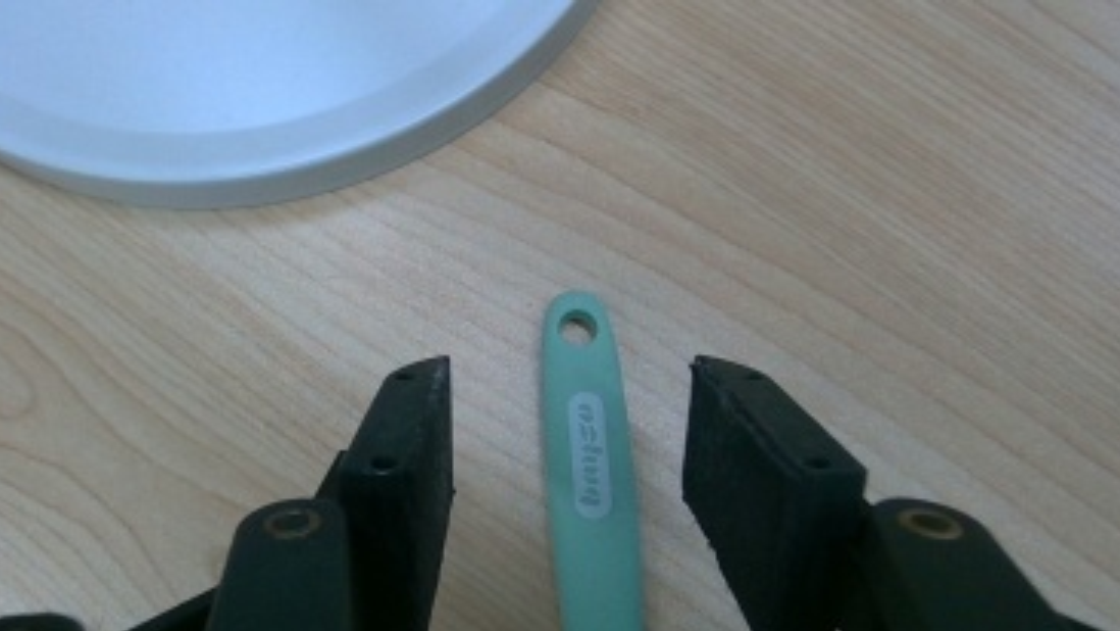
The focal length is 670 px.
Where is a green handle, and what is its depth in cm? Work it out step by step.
Position in the image: (586, 424)
Endpoints: (552, 518), (638, 509)
Size in pixels = √((638 - 552)² + (518 - 509)²) = 86 px
Physical size ≈ 1.7 cm
Depth = focal length × physical size / size in pixels = 670 × 1.7 / 86 = 13.2 cm
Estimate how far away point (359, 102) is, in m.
0.147
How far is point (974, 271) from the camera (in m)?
0.146
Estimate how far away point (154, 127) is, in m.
0.147
